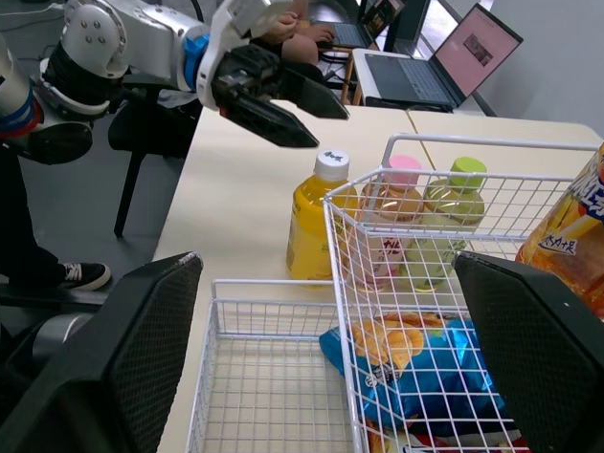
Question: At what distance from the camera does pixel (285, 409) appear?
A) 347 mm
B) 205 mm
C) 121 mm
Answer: A

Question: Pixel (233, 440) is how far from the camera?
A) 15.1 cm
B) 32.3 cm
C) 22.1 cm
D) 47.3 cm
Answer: B

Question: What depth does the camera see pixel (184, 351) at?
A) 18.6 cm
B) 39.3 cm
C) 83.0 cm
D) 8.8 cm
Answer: D

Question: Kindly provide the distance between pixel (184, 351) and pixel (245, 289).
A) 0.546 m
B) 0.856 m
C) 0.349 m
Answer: C

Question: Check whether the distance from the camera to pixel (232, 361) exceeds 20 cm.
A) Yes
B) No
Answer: A

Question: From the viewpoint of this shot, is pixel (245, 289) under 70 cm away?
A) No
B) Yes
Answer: B

